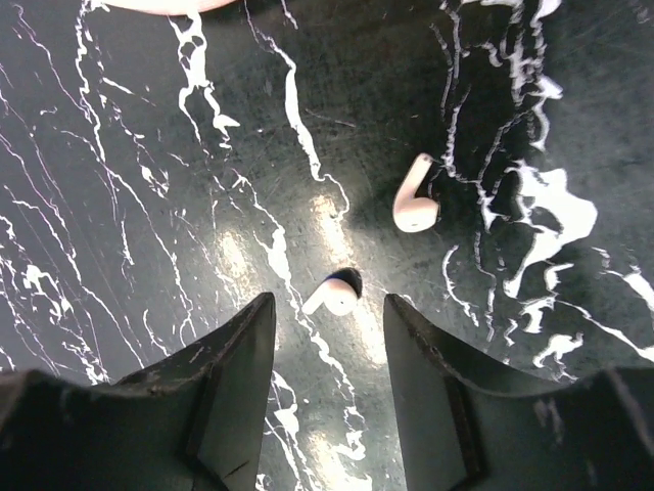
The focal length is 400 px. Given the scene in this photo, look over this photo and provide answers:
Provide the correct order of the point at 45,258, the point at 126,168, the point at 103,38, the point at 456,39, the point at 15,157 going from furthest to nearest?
the point at 45,258 → the point at 15,157 → the point at 126,168 → the point at 103,38 → the point at 456,39

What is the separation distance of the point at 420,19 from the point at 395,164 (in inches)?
2.14

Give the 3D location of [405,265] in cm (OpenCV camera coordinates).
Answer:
(3.4, 0.7, 18.5)

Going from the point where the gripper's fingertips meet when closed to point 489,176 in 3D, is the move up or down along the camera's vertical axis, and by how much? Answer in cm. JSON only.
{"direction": "up", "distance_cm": 4.9}

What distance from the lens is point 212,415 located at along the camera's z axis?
0.241ft

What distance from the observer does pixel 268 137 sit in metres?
0.184

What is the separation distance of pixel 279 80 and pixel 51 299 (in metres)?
0.229

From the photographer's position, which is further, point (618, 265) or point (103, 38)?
point (103, 38)

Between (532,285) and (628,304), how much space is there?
3.7cm

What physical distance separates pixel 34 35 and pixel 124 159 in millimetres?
75

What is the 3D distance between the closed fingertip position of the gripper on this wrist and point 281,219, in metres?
0.063

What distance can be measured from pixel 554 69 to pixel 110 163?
215 millimetres

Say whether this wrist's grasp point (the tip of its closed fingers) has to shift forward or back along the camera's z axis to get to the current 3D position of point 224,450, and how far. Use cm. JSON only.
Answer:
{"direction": "back", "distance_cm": 6.7}

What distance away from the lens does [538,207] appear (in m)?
0.159

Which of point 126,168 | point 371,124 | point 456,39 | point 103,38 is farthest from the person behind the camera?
point 126,168

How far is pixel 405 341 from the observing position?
0.339 ft

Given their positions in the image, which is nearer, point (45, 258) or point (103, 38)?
point (103, 38)

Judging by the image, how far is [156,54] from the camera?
7.35 inches

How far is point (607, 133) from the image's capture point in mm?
143

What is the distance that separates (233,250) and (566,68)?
166mm

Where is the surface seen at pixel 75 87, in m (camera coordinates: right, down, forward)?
(-0.134, -0.085, 0.207)

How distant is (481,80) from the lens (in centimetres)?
14.9

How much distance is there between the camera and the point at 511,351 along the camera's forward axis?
184 mm

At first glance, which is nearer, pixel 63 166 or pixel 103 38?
pixel 103 38

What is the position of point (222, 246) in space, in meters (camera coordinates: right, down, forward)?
(-0.058, -0.002, 0.214)

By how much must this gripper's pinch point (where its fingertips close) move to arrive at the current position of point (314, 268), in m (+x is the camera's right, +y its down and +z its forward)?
(-0.007, -0.010, 0.052)

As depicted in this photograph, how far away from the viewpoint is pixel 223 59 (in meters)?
0.177
